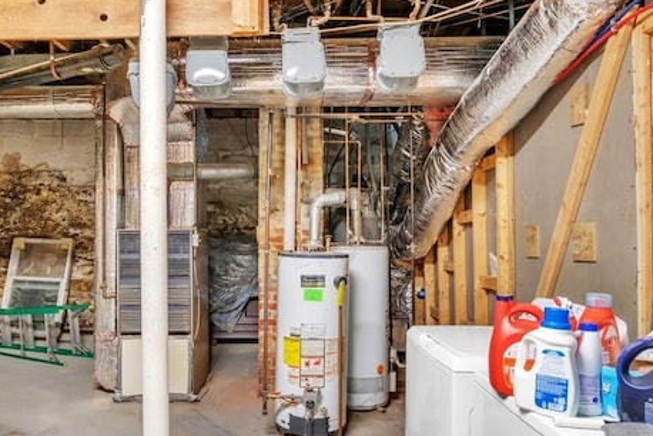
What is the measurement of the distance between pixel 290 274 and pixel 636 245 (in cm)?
179

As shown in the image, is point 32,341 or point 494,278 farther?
point 32,341

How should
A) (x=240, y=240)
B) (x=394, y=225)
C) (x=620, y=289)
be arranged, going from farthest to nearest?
(x=240, y=240)
(x=394, y=225)
(x=620, y=289)

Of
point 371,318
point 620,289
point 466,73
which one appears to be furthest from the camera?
point 371,318

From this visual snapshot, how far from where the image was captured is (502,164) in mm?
2447

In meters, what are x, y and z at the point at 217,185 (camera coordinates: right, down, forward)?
(-1.33, -0.38, 5.59)

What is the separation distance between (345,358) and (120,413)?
1634 mm

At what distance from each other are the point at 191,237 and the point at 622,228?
279 centimetres

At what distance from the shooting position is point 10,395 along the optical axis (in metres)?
3.33

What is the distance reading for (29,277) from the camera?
523 centimetres

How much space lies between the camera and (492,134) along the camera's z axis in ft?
7.40

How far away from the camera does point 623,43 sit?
1.63 m

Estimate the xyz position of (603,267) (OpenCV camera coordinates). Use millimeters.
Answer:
(968, 180, 1740)

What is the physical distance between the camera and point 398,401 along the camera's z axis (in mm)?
3538

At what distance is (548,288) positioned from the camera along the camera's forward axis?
202cm

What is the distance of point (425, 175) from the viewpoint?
9.91 ft

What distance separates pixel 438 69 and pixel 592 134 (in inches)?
35.1

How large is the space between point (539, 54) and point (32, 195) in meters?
5.62

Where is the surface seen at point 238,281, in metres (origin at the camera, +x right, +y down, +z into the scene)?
(-1.03, 0.75, 5.33)

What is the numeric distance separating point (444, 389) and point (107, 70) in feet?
9.54

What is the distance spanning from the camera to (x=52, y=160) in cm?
539

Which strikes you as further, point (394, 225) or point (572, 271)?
point (394, 225)

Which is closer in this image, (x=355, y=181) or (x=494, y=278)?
(x=494, y=278)
